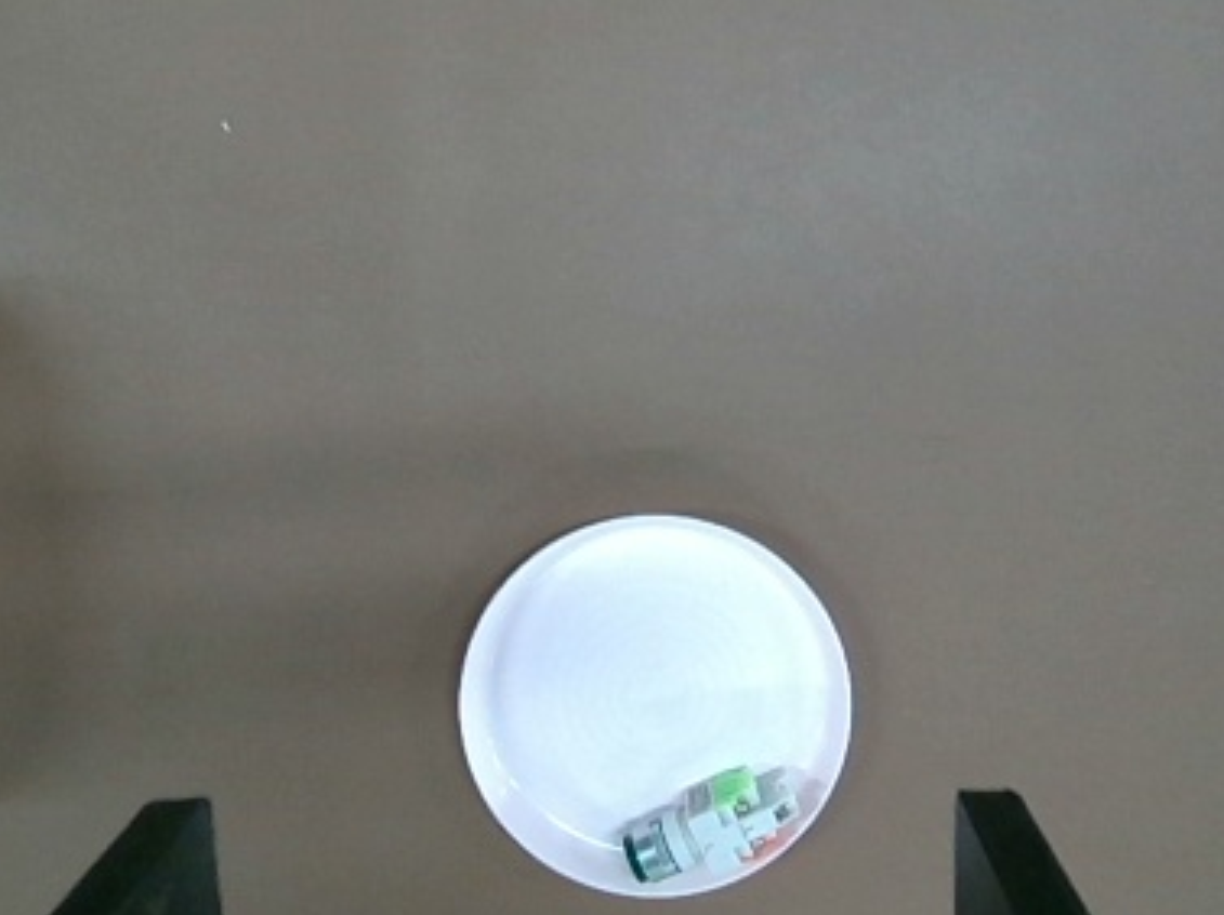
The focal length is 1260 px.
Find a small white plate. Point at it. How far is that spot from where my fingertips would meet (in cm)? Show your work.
Where the fingertips would meet: pixel (586, 819), depth ~ 16.4 cm
Small white plate: pixel (650, 657), depth ~ 60.2 cm
Ahead = object depth - fingertip depth = 60.2 - 16.4 = 43.8 cm
Right of the fingertips ~ 0.2 cm
Down from the fingertips ~ 8.2 cm
Distance = sqrt(ahead**2 + right**2 + down**2) = sqrt(43.8**2 + 0.2**2 + 8.2**2) = 44.6 cm
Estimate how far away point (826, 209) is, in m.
0.590
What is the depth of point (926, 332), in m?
0.594
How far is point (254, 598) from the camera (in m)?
0.603
